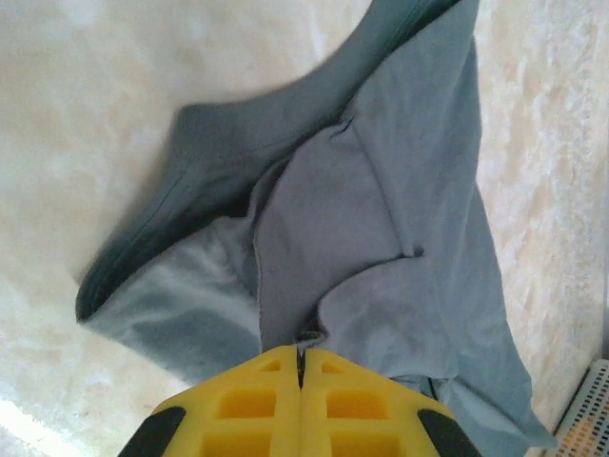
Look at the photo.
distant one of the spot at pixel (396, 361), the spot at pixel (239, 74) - The spot at pixel (396, 361).
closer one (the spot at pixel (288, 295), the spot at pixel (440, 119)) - The spot at pixel (288, 295).
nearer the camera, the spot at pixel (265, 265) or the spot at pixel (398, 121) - The spot at pixel (265, 265).
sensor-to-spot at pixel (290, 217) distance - 19.4 cm.
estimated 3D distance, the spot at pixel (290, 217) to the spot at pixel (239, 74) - 7.3 cm.
